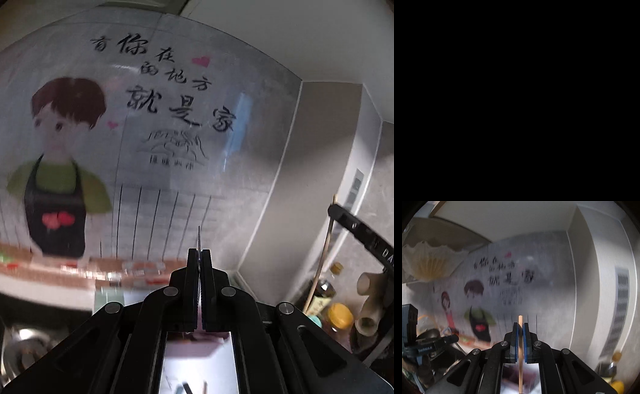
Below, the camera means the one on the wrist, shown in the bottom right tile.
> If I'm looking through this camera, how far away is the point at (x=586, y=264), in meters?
0.213
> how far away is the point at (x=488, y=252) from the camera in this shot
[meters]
0.408
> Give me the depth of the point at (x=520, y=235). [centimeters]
35.1
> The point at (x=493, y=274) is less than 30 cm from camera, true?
No.
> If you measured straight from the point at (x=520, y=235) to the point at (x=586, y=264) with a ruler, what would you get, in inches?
12.5
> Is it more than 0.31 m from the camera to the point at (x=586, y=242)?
No.
